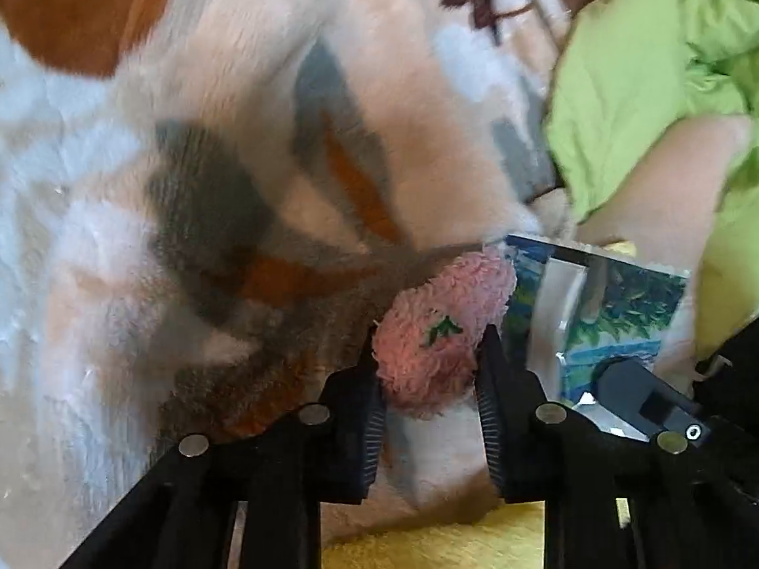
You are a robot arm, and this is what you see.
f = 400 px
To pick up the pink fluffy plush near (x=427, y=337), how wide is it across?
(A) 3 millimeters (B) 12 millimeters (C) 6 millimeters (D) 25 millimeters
D
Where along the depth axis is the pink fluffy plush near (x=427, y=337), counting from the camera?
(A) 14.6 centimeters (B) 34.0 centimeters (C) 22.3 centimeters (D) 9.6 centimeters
D
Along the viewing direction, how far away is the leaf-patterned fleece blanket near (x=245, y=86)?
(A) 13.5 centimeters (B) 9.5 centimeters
B
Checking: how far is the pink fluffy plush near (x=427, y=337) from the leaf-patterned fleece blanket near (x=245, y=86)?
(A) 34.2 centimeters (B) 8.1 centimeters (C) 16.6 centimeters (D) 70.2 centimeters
B
